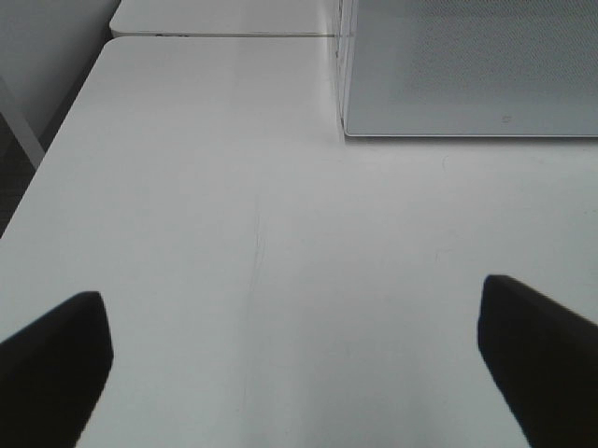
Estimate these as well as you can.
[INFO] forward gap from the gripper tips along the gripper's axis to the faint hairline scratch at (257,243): 308 millimeters
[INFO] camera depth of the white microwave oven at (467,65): 458 millimeters
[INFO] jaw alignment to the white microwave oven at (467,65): Right by 173 millimeters; up by 37 millimeters
